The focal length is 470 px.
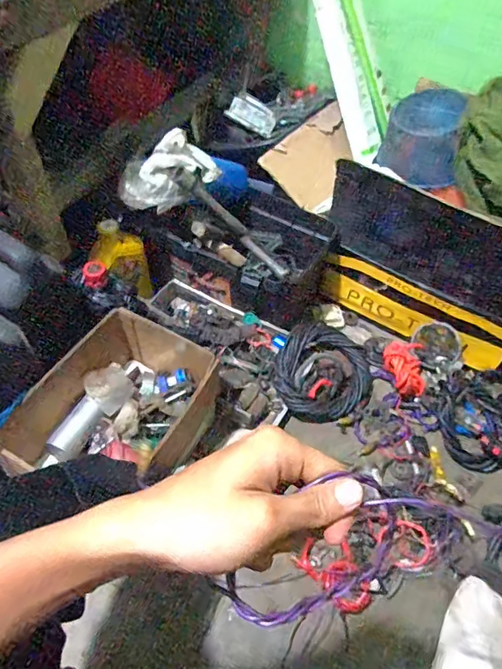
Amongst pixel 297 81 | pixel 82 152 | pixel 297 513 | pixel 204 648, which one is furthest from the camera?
pixel 297 81

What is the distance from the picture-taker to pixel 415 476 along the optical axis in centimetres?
77.5

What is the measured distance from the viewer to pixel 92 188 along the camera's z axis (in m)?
0.80

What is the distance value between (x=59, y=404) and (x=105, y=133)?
447 millimetres

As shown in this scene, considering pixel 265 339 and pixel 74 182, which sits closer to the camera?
pixel 74 182

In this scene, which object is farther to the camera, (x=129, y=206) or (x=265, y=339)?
(x=265, y=339)

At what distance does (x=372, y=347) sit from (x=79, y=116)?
25.95 inches

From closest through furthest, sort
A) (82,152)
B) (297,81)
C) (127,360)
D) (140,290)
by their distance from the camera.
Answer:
1. (82,152)
2. (127,360)
3. (140,290)
4. (297,81)

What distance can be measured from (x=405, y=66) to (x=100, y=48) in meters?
0.63

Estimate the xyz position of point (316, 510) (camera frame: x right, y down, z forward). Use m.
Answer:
(0.034, 0.090, 0.239)

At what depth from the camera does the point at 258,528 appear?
0.730ft

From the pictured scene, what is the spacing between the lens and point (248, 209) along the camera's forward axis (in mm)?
922

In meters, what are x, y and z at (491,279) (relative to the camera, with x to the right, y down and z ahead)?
(0.439, -0.101, 0.850)

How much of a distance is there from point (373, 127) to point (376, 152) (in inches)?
1.93

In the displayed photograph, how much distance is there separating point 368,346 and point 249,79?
2.019 feet

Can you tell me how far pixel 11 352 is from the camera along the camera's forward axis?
0.67 m

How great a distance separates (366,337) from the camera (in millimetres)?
971

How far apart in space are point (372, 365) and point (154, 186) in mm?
528

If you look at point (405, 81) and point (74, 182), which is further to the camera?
point (405, 81)

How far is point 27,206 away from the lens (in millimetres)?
698

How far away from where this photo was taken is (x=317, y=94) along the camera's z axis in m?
1.04

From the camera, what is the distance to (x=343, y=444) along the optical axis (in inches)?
32.80

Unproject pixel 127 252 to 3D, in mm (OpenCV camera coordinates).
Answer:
(-229, -152, 866)
